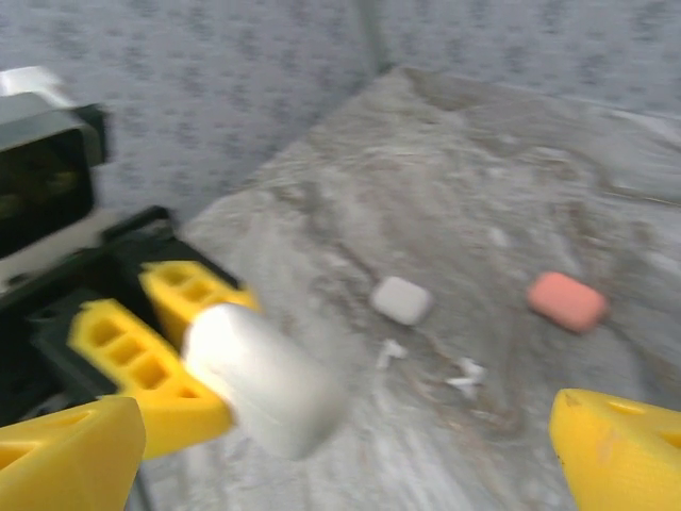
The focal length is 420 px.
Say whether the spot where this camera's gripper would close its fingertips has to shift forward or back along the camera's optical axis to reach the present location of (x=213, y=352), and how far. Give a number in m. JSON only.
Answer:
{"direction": "forward", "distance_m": 0.039}

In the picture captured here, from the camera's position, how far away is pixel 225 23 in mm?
665

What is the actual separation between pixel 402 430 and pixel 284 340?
26.8 cm

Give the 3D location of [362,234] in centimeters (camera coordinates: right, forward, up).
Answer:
(2.6, 54.4, 2.6)

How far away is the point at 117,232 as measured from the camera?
183mm

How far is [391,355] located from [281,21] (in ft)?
2.00

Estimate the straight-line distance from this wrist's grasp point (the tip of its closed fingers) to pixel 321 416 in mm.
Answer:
39

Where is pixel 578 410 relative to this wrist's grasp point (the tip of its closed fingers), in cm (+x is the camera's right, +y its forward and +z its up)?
(4.7, -1.0, 0.4)

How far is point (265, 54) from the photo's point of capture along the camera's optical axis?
0.73m

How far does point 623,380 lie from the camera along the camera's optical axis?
1.091ft

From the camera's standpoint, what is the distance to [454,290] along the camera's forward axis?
17.40 inches

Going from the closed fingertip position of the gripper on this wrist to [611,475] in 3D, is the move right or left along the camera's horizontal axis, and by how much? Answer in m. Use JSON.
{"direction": "right", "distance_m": 0.048}

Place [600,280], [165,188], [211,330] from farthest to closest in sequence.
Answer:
[165,188], [600,280], [211,330]

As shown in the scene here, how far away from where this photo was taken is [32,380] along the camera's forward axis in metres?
0.15

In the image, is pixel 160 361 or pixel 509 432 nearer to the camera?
pixel 160 361

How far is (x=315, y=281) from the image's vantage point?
0.52 m

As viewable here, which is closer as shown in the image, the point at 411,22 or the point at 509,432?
the point at 509,432

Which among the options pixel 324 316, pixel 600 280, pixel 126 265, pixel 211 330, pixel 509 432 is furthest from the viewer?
pixel 324 316

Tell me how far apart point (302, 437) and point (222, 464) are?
0.33 metres

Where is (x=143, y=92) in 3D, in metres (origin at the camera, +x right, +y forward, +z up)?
(-0.309, 0.638, 0.252)

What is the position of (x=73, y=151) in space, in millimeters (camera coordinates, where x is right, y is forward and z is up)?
(-88, 134, 34)

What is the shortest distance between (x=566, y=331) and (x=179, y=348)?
13.25 inches

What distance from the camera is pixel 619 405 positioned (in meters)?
0.08

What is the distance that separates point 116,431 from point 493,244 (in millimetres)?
437

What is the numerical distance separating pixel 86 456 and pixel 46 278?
0.345 ft

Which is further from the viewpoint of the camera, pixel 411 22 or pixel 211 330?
pixel 411 22

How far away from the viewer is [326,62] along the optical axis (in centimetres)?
80.2
